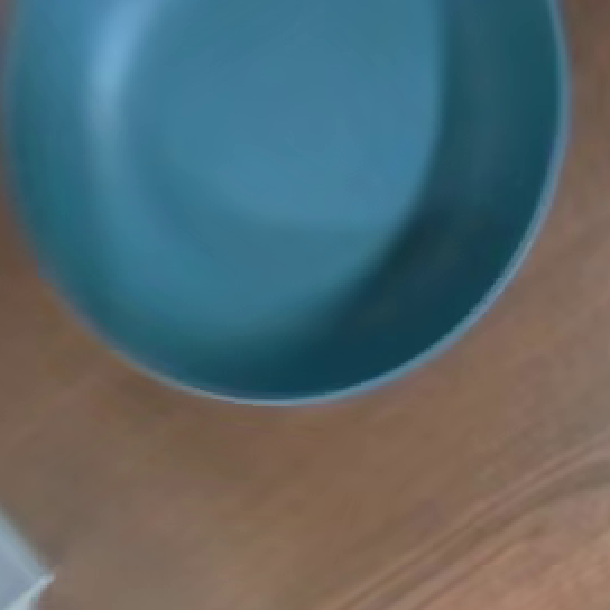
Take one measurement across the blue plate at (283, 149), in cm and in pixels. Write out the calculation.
Physical size ≈ 20.9 cm
Edge pixels: (12, 197), (550, 197)
Apparent size = 550 − 12 = 538 px
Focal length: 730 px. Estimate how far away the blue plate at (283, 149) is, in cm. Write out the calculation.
Distance = focal length × physical size / apparent size = 730 × 20.9 / 538 = 28.4 cm
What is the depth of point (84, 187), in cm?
29.9
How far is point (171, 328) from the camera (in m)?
0.31
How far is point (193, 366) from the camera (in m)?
0.30
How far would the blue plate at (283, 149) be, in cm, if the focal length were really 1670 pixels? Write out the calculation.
Distance = focal length × physical size / apparent size = 1670 × 20.9 / 538 = 64.9 cm
